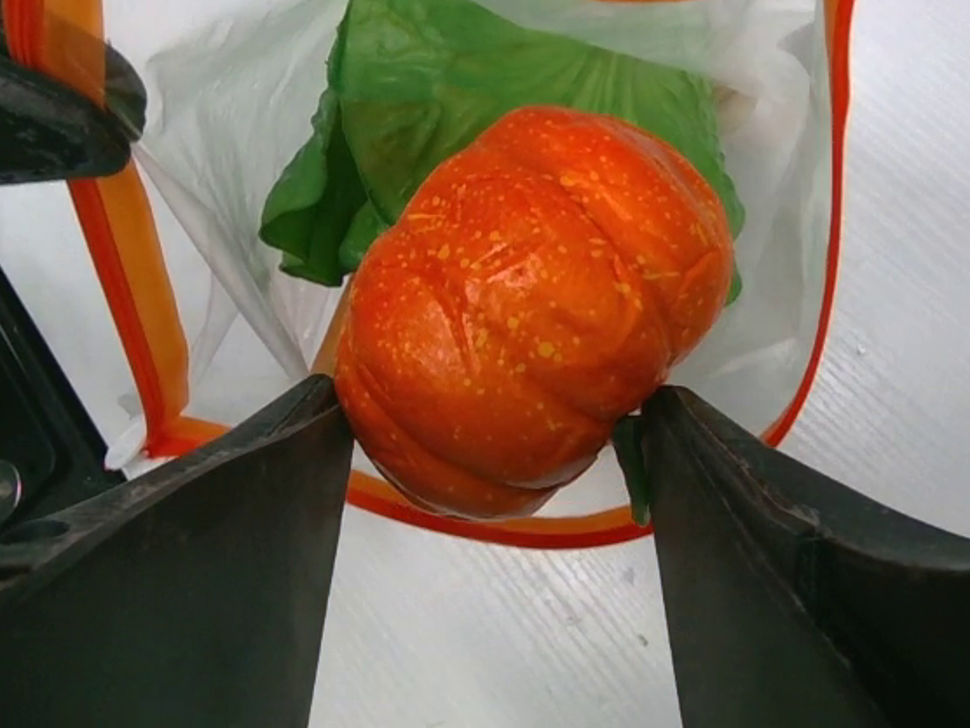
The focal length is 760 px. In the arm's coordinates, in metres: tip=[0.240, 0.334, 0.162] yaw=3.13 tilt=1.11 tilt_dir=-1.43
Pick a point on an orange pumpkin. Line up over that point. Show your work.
Orange pumpkin: pixel (539, 287)
Going straight down, the gripper lands at: (497, 398)
Gap right in the image ≈ 0.019 m
Gap up in the image ≈ 0.013 m
Image right, in the arm's axes = (cos(yaw), sin(yaw)) = (cos(3.13), sin(3.13)) = (-1.000, 0.012)
Image up, in the arm's axes = (-sin(yaw), cos(yaw)) = (-0.012, -1.000)
Move = gap right × image right + gap up × image up = 0.019 × (-1.000, 0.012) + 0.013 × (-0.012, -1.000) = (-0.019, -0.013) m
New position = tip + move = (0.240, 0.334) + (-0.019, -0.013) = (0.221, 0.321) m
Distance to move = √((-0.019)² + (-0.013)²) = 0.023 m
Lined up already (within 0.02 m)? 0.023 ≥ 0.02, so no
